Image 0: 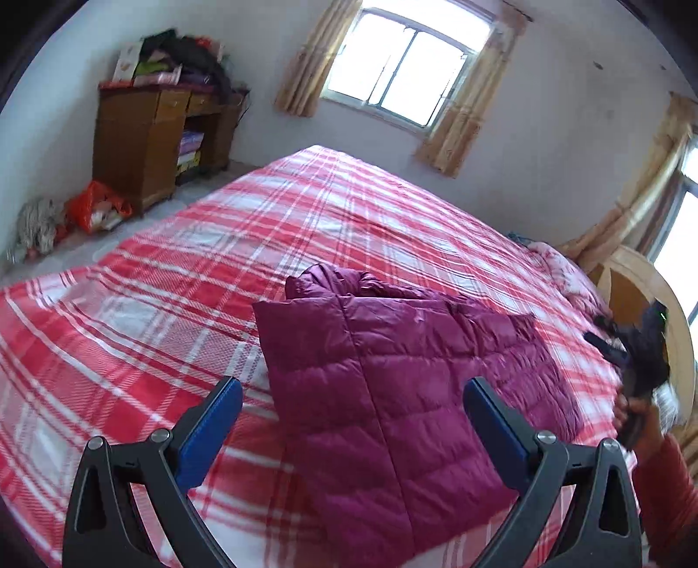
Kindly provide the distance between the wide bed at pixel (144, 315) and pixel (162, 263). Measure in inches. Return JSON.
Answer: {"result_in": 3.2}
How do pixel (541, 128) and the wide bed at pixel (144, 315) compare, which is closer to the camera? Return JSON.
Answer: {"result": "wide bed at pixel (144, 315)"}
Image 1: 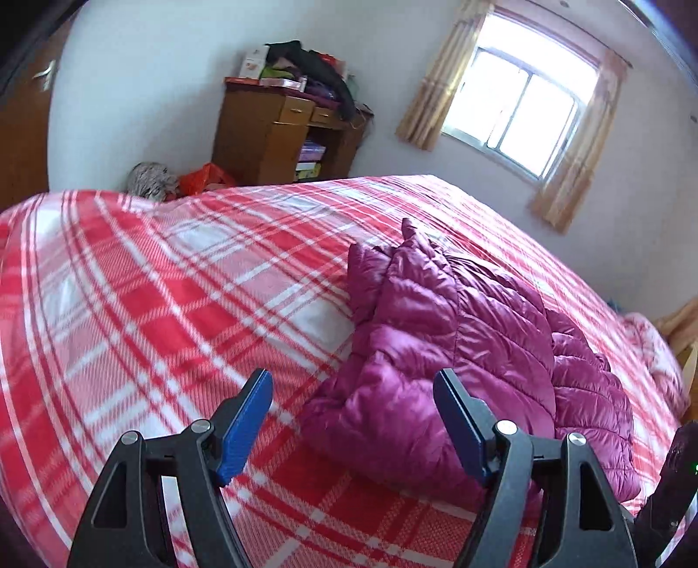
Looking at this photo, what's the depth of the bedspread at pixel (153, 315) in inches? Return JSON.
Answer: {"result_in": 5.9}
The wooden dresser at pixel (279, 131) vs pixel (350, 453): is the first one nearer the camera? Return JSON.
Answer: {"result": false}
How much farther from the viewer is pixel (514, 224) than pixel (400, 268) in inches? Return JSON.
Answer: {"result_in": 62.7}
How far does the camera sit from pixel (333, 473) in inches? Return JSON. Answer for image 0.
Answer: {"result_in": 5.7}
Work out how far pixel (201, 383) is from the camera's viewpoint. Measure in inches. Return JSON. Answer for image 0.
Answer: {"result_in": 7.4}
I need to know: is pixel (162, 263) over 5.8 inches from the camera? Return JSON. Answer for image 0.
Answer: {"result": true}
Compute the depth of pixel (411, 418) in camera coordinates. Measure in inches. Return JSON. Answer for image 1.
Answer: {"result_in": 5.0}
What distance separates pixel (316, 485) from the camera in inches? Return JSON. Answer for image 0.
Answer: {"result_in": 5.4}
